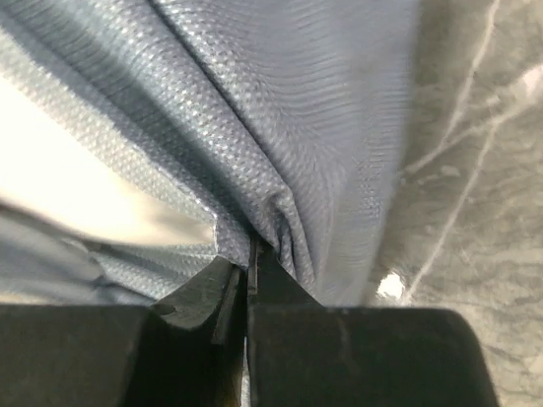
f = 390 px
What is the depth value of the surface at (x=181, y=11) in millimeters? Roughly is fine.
~112 mm
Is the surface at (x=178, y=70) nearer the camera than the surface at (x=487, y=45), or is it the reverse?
the surface at (x=178, y=70)
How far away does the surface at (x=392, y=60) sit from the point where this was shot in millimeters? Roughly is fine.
~195 mm
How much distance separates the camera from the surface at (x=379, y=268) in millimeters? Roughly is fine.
~233 mm
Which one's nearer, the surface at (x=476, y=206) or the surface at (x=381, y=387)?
the surface at (x=381, y=387)
